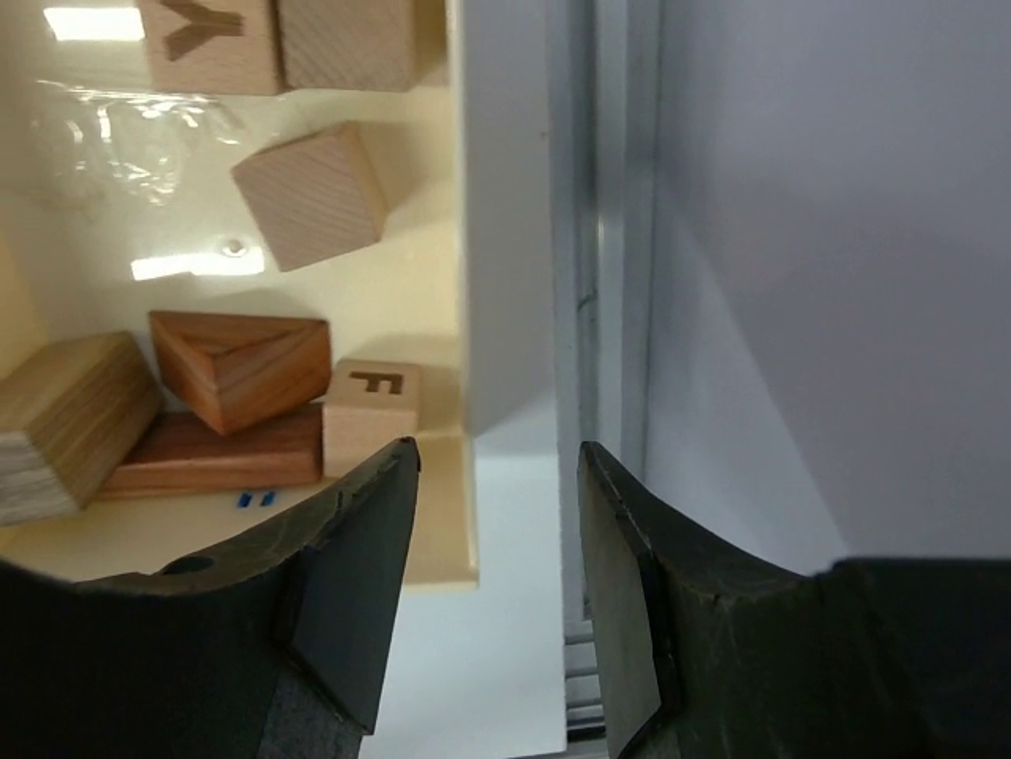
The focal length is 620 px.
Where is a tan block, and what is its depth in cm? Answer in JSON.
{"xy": [209, 46], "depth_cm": 14.6}
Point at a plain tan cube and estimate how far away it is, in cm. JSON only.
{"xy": [373, 399], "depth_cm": 20.5}
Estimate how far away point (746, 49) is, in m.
0.15
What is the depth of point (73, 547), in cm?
19.1
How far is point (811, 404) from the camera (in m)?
0.14
